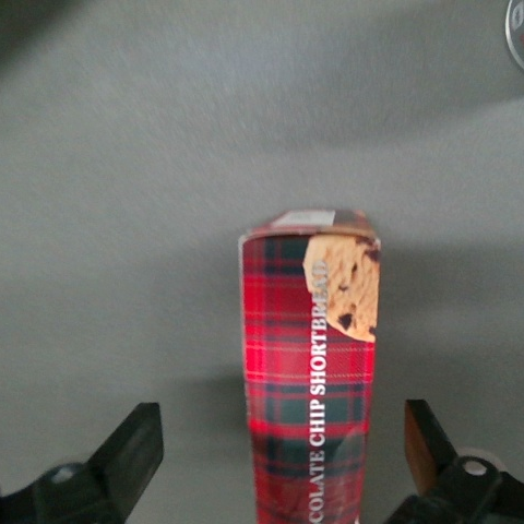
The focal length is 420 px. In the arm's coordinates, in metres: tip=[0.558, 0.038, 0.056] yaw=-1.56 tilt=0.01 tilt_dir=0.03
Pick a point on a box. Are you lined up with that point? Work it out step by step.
Box: at (310, 370)
Spot straight below the gripper: (279, 403)
Offset right in the picture ≈ 0.012 m
Offset up in the picture ≈ 0.020 m
Picture right, in the arm's axes = (cos(yaw), sin(yaw)) = (cos(-1.56), sin(-1.56)) = (0.011, -1.000)
Picture up, in the arm's axes = (-sin(yaw), cos(yaw)) = (1.000, 0.011)
Move = offset right * picture right + offset up * picture up = 0.012 * (0.011, -1.000) + 0.020 * (1.000, 0.011) = (0.020, -0.012) m
Goal = tip + move = (0.558, 0.038) + (0.020, -0.012) = (0.578, 0.026) m
Distance to move = sqrt(0.020^2 + (-0.012)^2) = 0.023 m
Lined up (within 0.02 m)? 0.023 >= 0.02, so no
